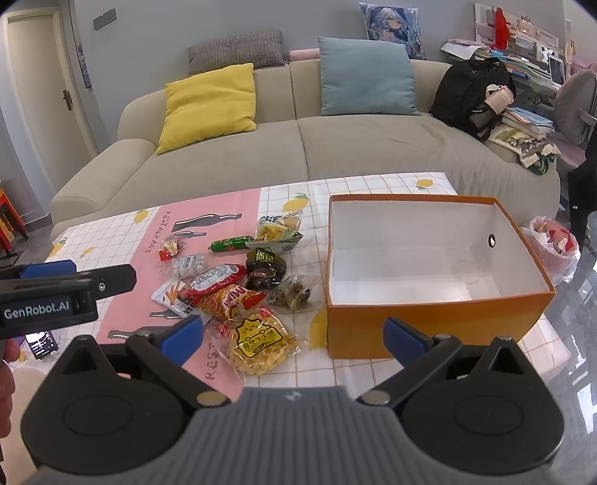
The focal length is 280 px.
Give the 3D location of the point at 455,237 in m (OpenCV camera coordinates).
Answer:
(0.284, -0.027, 0.441)

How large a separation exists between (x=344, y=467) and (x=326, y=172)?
2.494 feet

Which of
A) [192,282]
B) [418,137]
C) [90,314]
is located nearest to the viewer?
[90,314]

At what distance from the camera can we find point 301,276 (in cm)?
39.8

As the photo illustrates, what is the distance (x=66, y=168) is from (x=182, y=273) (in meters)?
2.74

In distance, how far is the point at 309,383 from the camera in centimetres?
32.5

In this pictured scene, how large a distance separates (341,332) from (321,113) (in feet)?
3.56

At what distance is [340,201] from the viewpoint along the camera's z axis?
1.386 ft

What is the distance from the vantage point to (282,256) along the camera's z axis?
0.50 metres

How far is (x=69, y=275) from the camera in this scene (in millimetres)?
115

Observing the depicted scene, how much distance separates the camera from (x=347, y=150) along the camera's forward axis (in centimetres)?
81.7

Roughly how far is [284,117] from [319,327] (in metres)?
1.12

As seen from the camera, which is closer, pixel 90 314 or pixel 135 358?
pixel 135 358

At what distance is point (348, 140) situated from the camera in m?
0.87

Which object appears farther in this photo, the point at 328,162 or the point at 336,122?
the point at 336,122

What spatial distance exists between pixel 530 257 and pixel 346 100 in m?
1.04

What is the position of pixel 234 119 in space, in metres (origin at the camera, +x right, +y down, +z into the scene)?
(-0.244, -0.532, 1.012)

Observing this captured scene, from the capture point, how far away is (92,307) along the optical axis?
0.387 ft

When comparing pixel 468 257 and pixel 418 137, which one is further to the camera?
pixel 418 137

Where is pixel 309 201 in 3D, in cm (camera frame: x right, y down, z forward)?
(3.2, -11.7, 62.9)

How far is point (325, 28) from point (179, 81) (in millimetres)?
789

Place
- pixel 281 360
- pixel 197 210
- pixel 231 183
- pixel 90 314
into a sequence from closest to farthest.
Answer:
pixel 90 314
pixel 281 360
pixel 197 210
pixel 231 183

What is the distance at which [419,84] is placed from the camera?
1075mm
